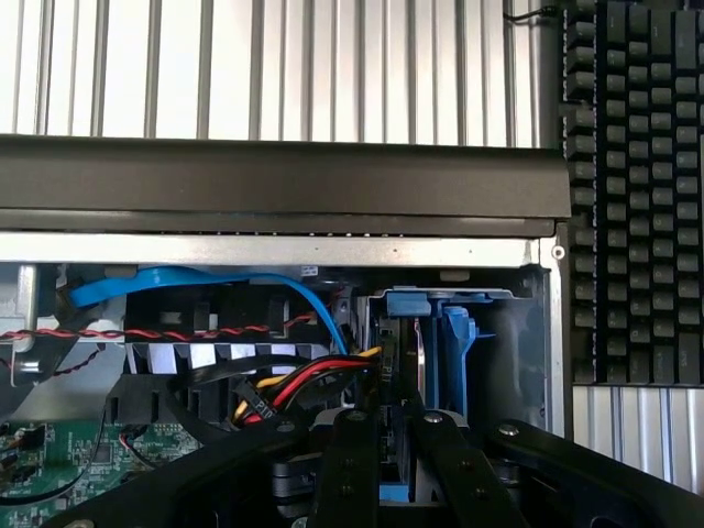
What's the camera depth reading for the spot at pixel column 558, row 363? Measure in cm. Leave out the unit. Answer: 16.2
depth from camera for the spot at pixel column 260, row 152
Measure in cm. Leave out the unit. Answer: 15.9
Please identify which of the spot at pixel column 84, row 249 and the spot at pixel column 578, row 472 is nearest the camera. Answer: spot at pixel column 578, row 472
